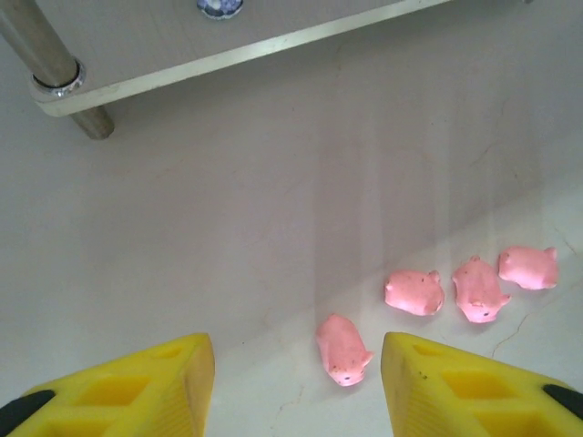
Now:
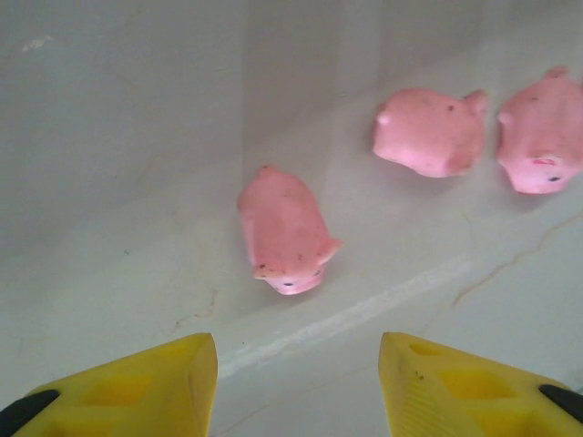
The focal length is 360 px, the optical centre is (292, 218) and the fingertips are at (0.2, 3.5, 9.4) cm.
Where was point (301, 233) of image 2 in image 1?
[352, 349]
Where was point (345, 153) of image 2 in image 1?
[370, 304]
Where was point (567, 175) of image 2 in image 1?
[491, 312]
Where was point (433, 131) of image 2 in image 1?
[415, 292]
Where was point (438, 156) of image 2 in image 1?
[420, 304]
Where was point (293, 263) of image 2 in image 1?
[350, 365]
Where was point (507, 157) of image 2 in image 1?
[460, 302]
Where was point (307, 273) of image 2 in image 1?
[357, 371]
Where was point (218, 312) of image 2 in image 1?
[304, 400]
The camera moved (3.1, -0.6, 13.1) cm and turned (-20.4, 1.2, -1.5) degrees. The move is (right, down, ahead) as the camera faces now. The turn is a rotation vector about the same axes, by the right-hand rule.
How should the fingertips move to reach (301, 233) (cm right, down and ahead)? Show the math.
In image 1: (352, 349)
Lens distortion: small
Without the rotation = (352, 349) rotated by (20.4, -1.2, 1.5) degrees = (339, 217)
Parallax in x = 339 - 301 = 38 px
Pixels from centre = 339 - 292 = 47 px
Depth = (focal length * move right - pixels from centre * move ahead) / parallax = (360 * 3.1 - 47 * 13.1) / 38 = (1116 - 615.7) / 38 = 500.3 / 38 = 13.2 cm
Right of the camera = (x - centre x) * depth / focal length = (301 - 292) * 13.2 / 360 = 0.3 cm
Down from the camera = (y - centre y) * depth / focal length = (233 - 218) * 13.2 / 360 = 0.6 cm
Offset = (right, down, depth) - fingertips = (0.3, 0.6, 13.2) - (0.2, 3.5, 9.4) = (0.1, -2.9, 3.8) cm
If I closed now, would that point be between the fingertips? no
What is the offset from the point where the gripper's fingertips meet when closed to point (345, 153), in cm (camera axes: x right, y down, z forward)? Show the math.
In image 1: (370, 304)
Lens distortion: small
Without the rotation = (370, 304) rotated by (20.4, -1.2, 1.5) degrees = (360, 176)
Parallax in y = 176 - 153 = 23 px
Pixels from centre = 176 - 218 = -42 px
Depth = (focal length * move down - pixels from centre * move ahead) / parallax = (360 * (-0.6) - (-42) * 13.1) / 23 = (-216 - (-550.2)) / 23 = 334.2 / 23 = 14.5 cm
Right of the camera = (x - centre x) * depth / focal length = (345 - 292) * 14.5 / 360 = 2.1 cm
Down from the camera = (y - centre y) * depth / focal length = (153 - 218) * 14.5 / 360 = -2.6 cm
Offset = (right, down, depth) - fingertips = (2.1, -2.6, 14.5) - (0.2, 3.5, 9.4) = (1.9, -6.1, 5.1) cm
If I closed now, would that point be between the fingertips? no
